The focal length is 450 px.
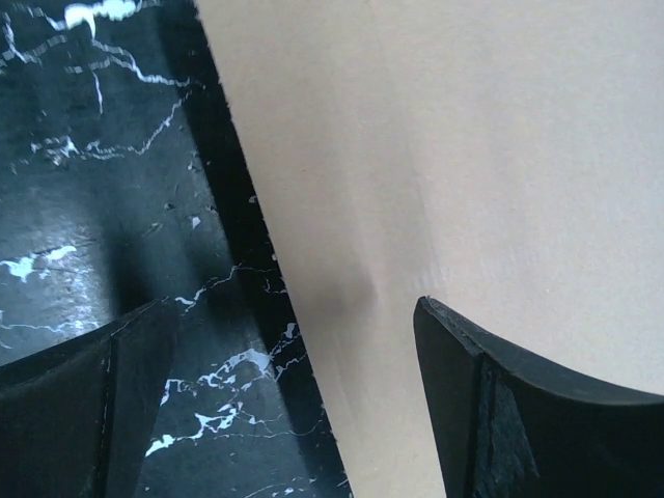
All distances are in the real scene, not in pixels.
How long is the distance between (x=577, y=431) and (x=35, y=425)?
0.267ft

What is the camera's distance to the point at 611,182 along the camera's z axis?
0.211 meters

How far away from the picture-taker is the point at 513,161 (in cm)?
19.1

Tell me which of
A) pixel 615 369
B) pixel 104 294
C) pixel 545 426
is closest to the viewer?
pixel 545 426

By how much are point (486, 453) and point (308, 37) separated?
14.1cm

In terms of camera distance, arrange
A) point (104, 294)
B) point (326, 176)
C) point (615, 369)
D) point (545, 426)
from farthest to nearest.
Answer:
point (615, 369), point (104, 294), point (326, 176), point (545, 426)

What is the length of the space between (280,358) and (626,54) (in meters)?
0.217

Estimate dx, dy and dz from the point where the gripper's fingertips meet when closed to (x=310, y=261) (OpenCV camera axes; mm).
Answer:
(5, -14, 21)

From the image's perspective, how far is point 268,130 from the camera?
16.0 cm

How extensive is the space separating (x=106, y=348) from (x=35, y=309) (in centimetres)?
11.8

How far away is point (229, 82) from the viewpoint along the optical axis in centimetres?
15.6

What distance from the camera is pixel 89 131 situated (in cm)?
18.9

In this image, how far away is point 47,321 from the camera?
18.7 centimetres

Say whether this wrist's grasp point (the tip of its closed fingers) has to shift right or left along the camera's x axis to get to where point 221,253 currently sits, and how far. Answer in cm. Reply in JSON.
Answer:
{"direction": "left", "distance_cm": 4.0}

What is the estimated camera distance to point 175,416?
208 millimetres

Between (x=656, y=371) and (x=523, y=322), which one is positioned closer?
(x=523, y=322)

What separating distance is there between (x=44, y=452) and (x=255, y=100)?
0.405 ft

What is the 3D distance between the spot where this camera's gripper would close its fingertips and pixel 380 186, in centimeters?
5.8

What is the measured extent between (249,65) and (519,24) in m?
0.115

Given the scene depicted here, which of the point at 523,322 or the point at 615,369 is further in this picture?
the point at 615,369

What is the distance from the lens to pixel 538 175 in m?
0.196

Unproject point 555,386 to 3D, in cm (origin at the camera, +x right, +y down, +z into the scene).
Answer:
(3.7, 2.3, 7.4)

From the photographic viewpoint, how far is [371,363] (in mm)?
180

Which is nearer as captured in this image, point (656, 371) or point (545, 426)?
point (545, 426)

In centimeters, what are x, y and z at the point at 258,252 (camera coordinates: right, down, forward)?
(-3.6, 0.2, 21.8)

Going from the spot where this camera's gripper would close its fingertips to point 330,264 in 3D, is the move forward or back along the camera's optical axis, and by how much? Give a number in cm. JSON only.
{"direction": "forward", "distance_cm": 2.2}

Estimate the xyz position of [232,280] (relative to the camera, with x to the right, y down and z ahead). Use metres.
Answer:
(-0.048, 0.015, 0.214)
